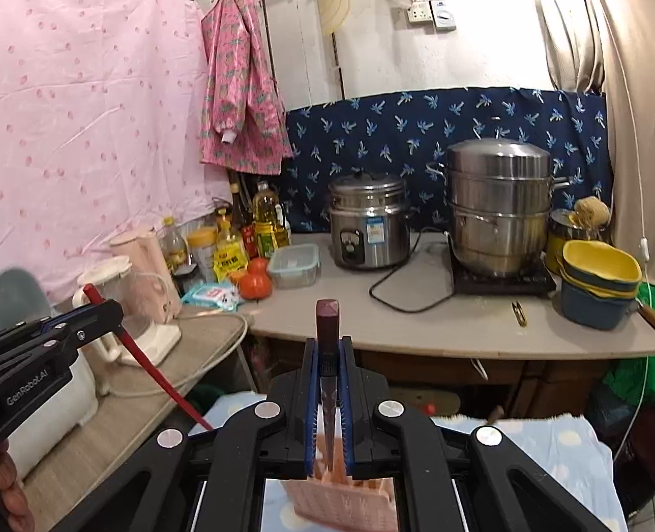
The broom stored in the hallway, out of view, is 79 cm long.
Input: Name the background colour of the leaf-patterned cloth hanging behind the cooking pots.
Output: The cloth has a dark navy blue background.
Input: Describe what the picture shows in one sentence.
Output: A black robotic gripper holds a utensil above a basket in a kitchen, with cookers, bottles and bowls on the counters behind it.
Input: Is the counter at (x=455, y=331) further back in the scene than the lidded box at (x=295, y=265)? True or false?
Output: false
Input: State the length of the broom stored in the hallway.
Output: The broom is 79 cm long.
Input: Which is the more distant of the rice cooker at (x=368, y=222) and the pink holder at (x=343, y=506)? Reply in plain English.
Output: Of the rice cooker at (x=368, y=222) and the pink holder at (x=343, y=506), the camera is farther from the rice cooker.
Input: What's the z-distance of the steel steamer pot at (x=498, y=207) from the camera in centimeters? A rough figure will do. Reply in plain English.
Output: From where the picture was taken, the steel steamer pot at (x=498, y=207) is about 63 cm away.
